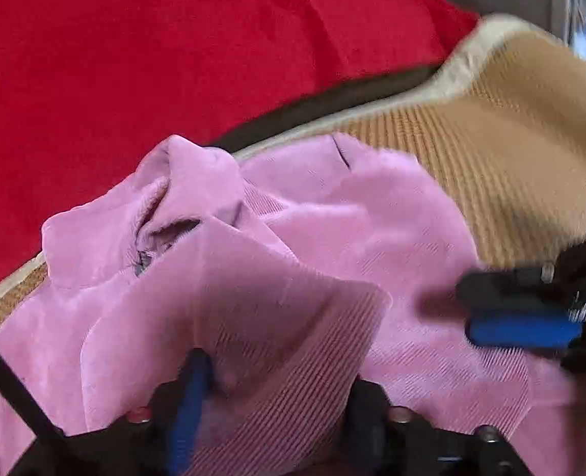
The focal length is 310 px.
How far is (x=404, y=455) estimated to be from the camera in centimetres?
6.0

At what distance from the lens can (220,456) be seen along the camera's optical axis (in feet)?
0.29

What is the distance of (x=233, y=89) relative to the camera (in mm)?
372

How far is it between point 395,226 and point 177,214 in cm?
14.6

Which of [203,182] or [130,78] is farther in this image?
[130,78]

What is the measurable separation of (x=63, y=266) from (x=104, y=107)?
8.90 inches

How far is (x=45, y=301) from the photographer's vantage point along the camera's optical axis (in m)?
0.22

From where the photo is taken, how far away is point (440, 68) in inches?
18.39

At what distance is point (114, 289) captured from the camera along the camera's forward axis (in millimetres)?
206

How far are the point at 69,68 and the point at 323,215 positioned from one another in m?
0.40

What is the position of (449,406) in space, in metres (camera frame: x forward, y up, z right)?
(0.128, -0.082, 0.082)

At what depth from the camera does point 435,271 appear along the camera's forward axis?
0.18 metres

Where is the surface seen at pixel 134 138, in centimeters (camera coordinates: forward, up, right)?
(34.5, 13.0, -19.4)

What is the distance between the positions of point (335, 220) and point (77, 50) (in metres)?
0.41

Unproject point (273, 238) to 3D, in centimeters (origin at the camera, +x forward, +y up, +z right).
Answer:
(20.6, 0.0, -1.3)

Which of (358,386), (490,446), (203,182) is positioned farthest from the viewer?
(203,182)

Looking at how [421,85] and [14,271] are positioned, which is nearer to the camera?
[14,271]

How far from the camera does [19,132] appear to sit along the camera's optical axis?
287 mm

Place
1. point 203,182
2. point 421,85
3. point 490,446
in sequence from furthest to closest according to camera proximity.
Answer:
point 421,85
point 203,182
point 490,446

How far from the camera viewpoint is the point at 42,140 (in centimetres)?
30.3

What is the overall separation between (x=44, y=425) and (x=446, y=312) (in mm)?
193

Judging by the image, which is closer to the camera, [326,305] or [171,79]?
[326,305]

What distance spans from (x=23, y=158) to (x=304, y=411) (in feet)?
1.47
